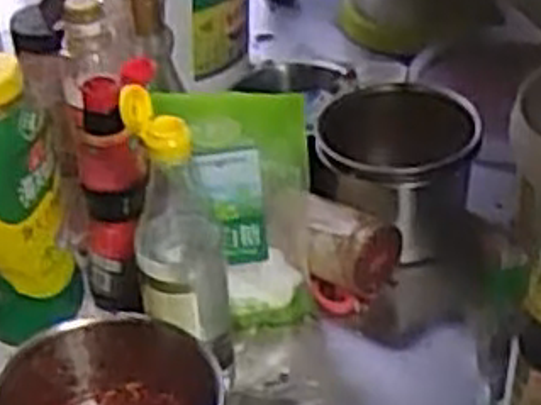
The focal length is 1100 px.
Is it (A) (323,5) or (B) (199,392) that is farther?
(A) (323,5)

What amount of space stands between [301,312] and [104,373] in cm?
19.4

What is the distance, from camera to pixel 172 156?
2.336 ft

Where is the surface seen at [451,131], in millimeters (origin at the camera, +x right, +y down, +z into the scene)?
(157, -62, 981)

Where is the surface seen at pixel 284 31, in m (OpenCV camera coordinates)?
(0.015, -0.203, 1.320)

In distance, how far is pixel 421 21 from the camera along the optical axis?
4.136ft

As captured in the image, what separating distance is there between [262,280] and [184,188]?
5.70 inches

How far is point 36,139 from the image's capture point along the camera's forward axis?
2.598 feet

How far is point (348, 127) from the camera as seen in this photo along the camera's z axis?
1017 millimetres

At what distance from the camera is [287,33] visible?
1.321 m

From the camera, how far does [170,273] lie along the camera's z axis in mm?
760

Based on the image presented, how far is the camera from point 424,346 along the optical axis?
0.913 meters

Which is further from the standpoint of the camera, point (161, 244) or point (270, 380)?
point (270, 380)

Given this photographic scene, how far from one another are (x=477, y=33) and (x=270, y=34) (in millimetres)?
241

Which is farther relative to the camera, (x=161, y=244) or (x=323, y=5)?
(x=323, y=5)

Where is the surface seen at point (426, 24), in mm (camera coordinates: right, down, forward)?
(174, -199, 1268)

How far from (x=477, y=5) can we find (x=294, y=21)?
0.224 m

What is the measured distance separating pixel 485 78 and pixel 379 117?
9.95 inches

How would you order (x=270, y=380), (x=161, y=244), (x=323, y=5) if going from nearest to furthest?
(x=161, y=244) → (x=270, y=380) → (x=323, y=5)

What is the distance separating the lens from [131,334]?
0.780 m

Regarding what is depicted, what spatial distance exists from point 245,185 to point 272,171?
0.035 metres

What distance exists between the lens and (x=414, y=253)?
99.0 cm

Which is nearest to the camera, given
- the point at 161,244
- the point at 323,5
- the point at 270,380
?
the point at 161,244
